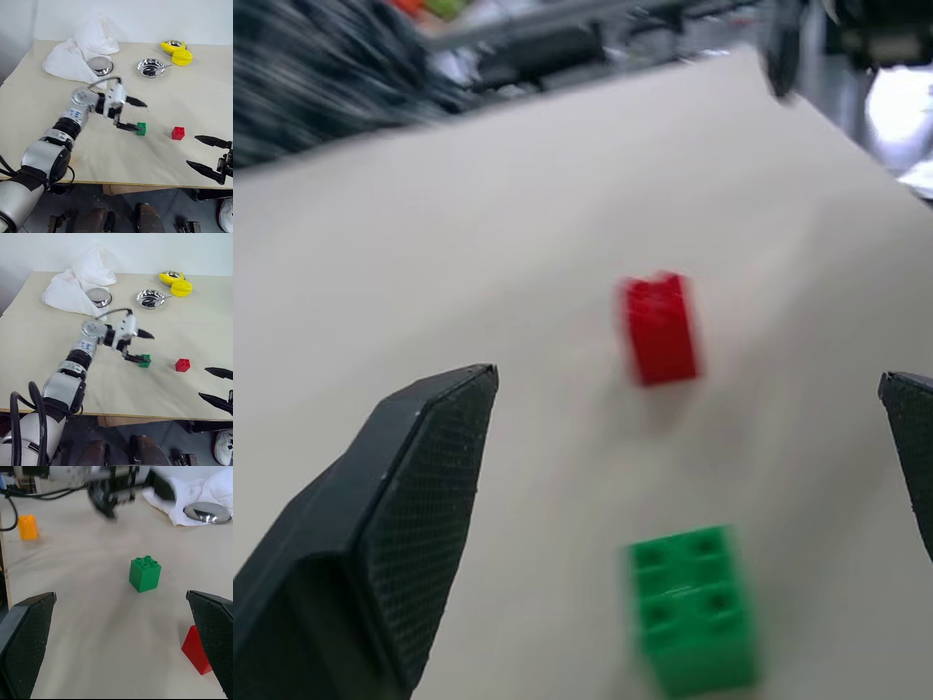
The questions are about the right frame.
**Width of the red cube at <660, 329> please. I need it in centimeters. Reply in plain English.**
About 2.9 cm, judging by the image.

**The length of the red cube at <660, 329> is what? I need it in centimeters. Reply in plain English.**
5.0 cm or so.

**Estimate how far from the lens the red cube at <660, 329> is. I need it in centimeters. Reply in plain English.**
Maybe 25.7 cm.

